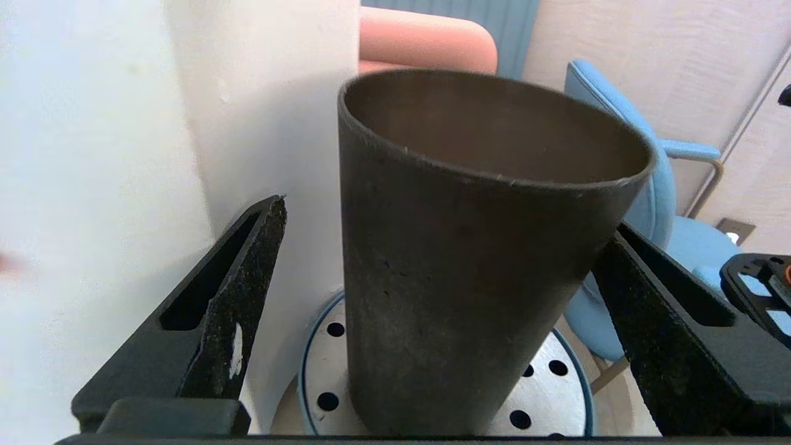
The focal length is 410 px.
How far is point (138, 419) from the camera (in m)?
0.06
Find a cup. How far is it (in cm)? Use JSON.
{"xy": [469, 266], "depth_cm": 8.9}
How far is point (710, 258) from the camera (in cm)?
93.6
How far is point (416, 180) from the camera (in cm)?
8.2
